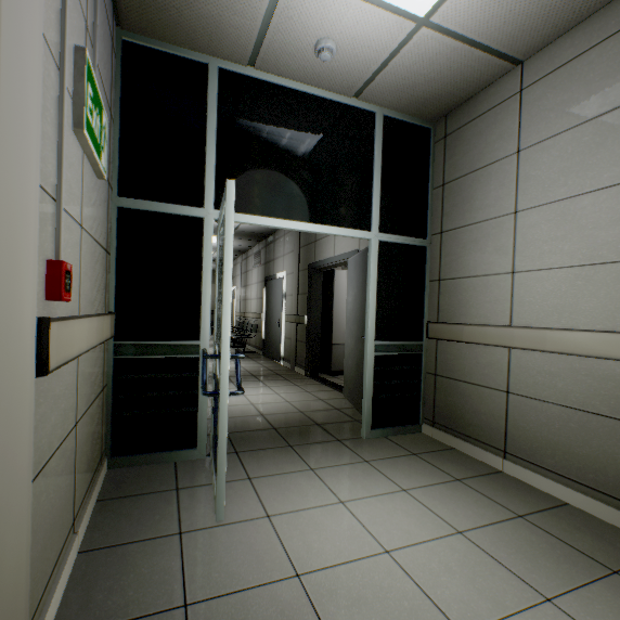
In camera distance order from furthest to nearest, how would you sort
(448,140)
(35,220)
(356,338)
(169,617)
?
1. (356,338)
2. (448,140)
3. (169,617)
4. (35,220)

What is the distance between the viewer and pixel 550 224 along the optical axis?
260 cm

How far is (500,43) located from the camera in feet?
8.73

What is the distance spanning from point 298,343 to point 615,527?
18.2 ft

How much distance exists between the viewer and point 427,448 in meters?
3.26

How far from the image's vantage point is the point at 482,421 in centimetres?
305

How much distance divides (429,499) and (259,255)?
29.2ft

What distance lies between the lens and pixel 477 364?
3128 mm

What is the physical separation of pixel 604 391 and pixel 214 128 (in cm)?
339

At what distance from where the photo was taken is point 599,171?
7.62ft

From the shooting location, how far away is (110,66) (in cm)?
237

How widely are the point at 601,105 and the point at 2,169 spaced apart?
10.5ft

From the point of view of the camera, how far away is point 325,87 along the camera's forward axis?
10.5 feet

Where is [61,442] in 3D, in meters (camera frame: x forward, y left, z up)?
(1.43, 1.05, -0.56)

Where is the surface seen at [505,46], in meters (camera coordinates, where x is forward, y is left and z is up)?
(2.68, -1.47, 1.98)

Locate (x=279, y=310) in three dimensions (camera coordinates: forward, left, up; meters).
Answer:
(8.43, 0.76, -0.02)

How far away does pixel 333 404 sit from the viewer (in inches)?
185

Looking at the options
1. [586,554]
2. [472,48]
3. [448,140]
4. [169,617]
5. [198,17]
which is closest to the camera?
[169,617]

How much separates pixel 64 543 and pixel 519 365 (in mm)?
3089

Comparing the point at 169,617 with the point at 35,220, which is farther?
the point at 169,617

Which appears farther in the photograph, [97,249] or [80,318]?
[97,249]

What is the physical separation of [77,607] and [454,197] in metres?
3.92

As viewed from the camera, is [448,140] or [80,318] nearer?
[80,318]
